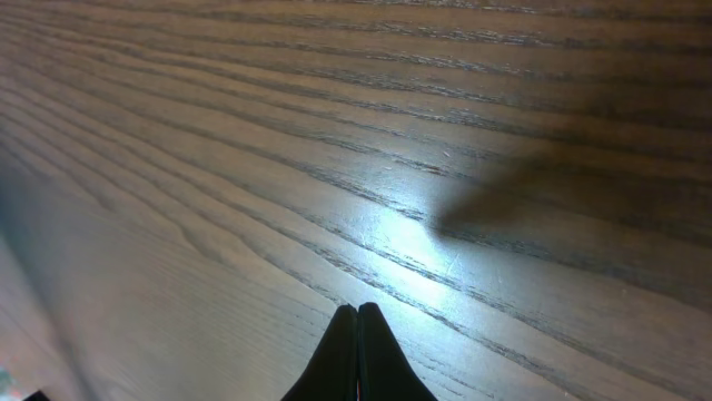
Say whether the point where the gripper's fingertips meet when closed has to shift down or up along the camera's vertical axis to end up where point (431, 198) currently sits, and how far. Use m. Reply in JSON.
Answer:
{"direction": "up", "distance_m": 0.035}

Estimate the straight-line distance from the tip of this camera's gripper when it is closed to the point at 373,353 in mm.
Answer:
30

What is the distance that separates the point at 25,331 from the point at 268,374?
0.437 m

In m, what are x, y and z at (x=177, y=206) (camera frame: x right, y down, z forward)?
(-0.085, 0.004, 0.173)

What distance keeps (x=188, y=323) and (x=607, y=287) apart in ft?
0.675

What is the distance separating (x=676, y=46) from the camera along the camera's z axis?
0.225ft

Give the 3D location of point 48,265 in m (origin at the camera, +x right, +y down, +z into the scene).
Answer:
(-0.260, 0.057, 0.305)

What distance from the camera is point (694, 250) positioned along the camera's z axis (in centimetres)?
7.8

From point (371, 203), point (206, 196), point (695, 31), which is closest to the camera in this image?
point (695, 31)

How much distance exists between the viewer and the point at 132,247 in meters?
0.213

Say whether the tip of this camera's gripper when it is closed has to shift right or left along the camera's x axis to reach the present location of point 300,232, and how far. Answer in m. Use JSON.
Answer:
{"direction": "left", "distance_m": 0.019}

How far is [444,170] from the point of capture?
10.0 centimetres

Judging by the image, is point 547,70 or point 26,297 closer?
point 547,70

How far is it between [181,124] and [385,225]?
97 mm

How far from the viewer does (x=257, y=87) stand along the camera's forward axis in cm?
12.3

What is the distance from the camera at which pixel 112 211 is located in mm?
210

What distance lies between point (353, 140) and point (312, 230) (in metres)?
0.040

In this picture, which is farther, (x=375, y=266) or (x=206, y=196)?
(x=206, y=196)

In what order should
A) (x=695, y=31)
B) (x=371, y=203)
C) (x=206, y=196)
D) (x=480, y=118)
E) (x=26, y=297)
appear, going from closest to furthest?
(x=695, y=31) → (x=480, y=118) → (x=371, y=203) → (x=206, y=196) → (x=26, y=297)

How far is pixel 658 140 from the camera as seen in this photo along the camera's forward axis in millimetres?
75

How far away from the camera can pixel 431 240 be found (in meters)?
0.110

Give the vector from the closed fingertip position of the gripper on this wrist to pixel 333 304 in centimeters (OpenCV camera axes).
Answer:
(-0.7, 0.7, 4.7)

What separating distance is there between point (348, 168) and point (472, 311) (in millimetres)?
59

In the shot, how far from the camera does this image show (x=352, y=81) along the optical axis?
0.105m

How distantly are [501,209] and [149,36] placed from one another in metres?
0.145

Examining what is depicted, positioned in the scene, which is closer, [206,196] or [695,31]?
[695,31]

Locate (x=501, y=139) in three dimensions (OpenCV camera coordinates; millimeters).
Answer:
(37, -15, 90)
